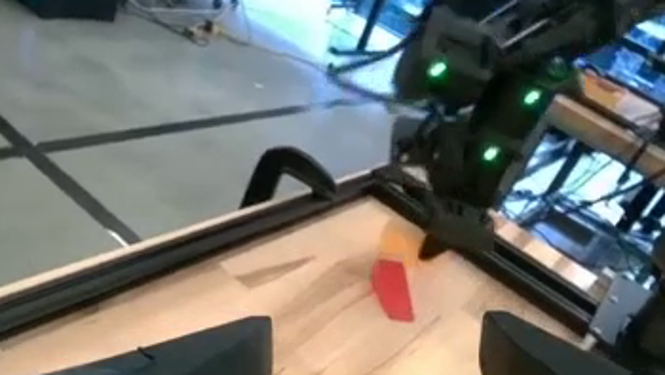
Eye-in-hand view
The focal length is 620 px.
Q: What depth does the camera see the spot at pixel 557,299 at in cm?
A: 72
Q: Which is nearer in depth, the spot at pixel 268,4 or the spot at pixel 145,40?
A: spot at pixel 145,40
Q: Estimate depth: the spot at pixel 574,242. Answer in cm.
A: 307
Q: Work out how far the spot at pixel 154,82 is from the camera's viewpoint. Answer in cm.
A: 314
